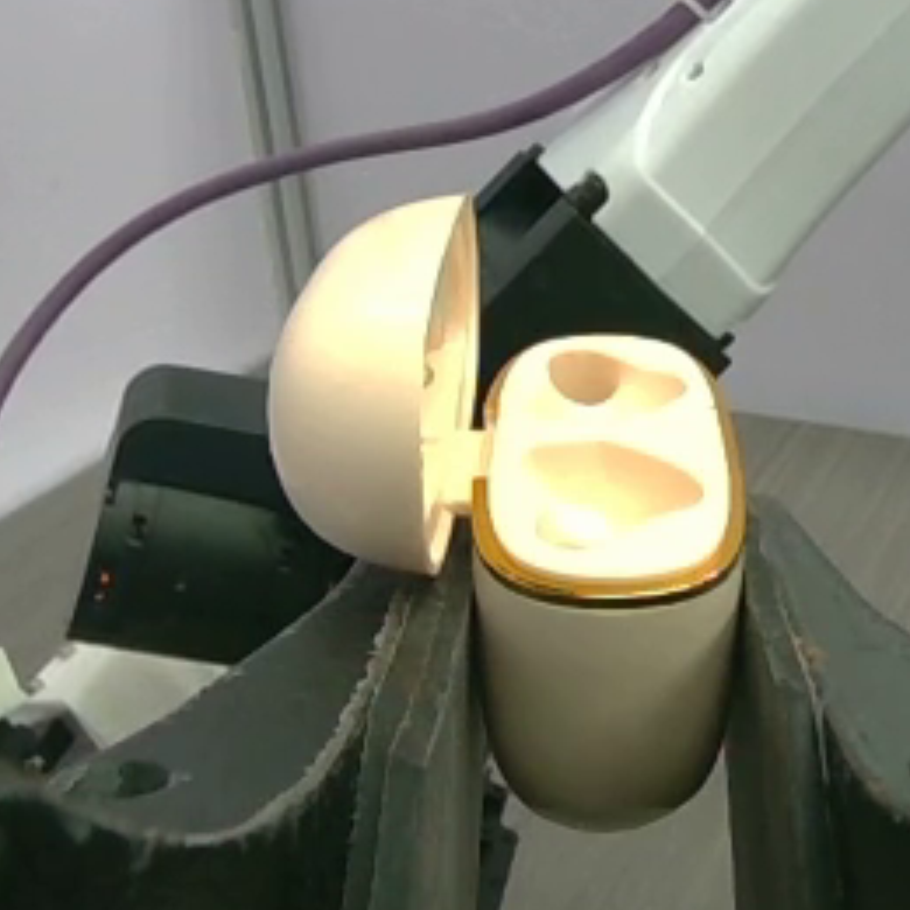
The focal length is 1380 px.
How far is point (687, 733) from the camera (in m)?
0.11
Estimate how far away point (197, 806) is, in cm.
6.6
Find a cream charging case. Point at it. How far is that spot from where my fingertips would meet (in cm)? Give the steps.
Where the fingertips would meet: at (606, 519), depth ≈ 14.9 cm
Cream charging case: at (600, 481), depth ≈ 11.8 cm
Ahead = object depth − fingertip depth = 11.8 − 14.9 = -3.1 cm
Right of the fingertips ≈ 0.0 cm
Down from the fingertips ≈ -0.7 cm
Straight-line distance = √(ahead² + right² + down²) = √((-3.1)² + 0.0² + (-0.7)²) = 3.2 cm
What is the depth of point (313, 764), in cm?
7.4
